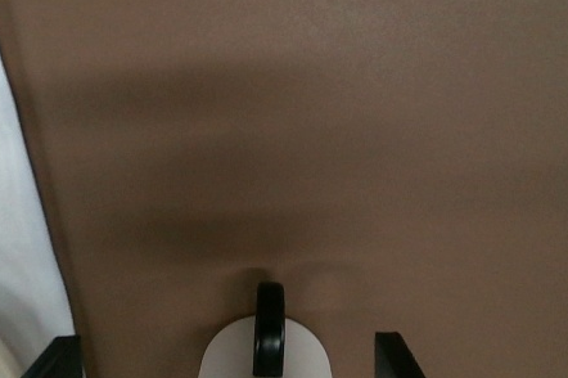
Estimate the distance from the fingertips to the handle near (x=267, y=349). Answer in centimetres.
11.2 cm

